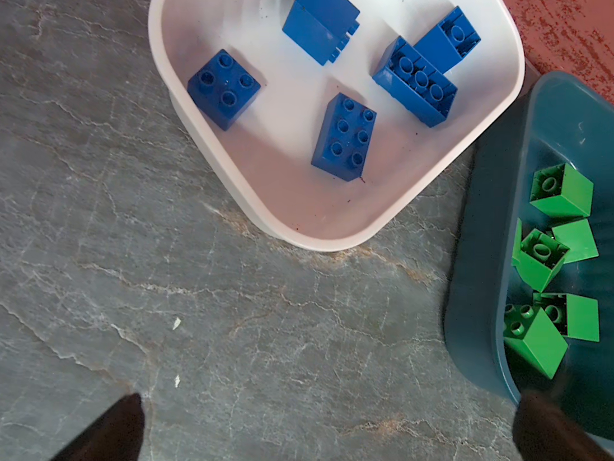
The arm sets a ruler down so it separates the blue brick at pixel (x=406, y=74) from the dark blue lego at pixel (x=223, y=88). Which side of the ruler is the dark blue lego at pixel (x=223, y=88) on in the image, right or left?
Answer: left
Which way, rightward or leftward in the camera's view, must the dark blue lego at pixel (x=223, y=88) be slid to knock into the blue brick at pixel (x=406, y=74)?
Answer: rightward
